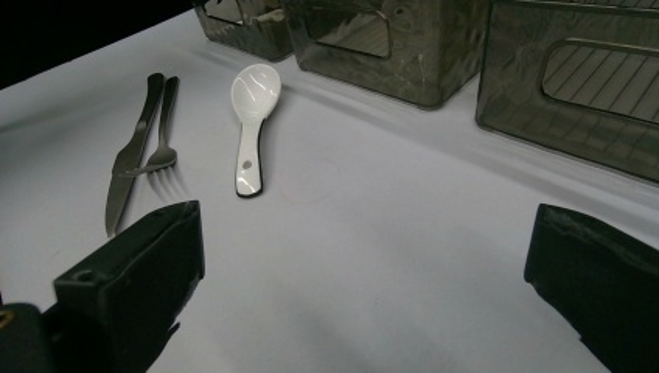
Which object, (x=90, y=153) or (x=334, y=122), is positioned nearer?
(x=334, y=122)

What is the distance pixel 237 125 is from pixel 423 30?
0.154 meters

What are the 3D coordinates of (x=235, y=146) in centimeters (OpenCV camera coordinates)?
(-6.9, -2.9, 25.0)

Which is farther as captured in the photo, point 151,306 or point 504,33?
point 504,33

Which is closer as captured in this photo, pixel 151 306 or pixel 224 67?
pixel 151 306

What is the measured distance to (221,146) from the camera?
0.254m

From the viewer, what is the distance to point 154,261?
6.7cm

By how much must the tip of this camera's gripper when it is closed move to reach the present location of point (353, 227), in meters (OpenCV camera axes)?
(0.004, 0.015, 0.064)

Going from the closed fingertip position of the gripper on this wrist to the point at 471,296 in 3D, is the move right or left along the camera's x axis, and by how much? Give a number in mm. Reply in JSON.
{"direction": "right", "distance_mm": 50}

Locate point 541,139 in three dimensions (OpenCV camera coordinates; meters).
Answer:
(0.119, -0.027, 0.188)

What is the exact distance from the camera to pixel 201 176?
0.766 feet

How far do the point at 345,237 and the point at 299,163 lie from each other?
6.8 centimetres

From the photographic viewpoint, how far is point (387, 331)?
0.447ft

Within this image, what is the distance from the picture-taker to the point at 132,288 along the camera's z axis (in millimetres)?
61

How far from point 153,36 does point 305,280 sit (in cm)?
47.7

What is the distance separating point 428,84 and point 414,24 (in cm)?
3.9

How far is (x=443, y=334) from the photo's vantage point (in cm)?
13.1

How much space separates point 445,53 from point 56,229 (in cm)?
28.1

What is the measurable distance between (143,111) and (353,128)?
20.8 cm

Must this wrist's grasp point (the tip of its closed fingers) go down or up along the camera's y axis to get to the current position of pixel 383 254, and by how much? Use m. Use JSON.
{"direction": "down", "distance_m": 0.026}

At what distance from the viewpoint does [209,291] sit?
0.548 feet

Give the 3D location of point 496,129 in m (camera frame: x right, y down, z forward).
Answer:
(0.101, -0.034, 0.204)

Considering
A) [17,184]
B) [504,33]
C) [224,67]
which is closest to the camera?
[504,33]

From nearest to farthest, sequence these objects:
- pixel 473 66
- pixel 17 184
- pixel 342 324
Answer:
1. pixel 342 324
2. pixel 473 66
3. pixel 17 184

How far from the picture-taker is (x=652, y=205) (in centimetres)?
14.9

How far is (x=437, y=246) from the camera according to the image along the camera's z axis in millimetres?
159

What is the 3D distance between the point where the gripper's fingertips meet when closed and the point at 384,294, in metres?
0.056
